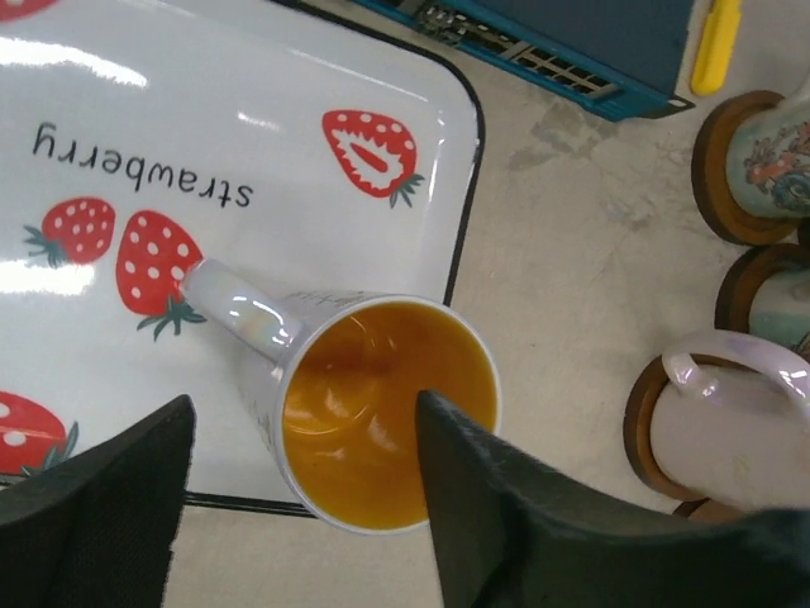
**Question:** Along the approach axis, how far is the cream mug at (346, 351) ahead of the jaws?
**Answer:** around 10.5 centimetres

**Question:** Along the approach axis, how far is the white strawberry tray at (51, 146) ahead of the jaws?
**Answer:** around 15.6 centimetres

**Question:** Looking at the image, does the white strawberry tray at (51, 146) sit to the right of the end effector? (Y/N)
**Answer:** N

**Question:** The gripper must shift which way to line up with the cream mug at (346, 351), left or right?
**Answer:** right

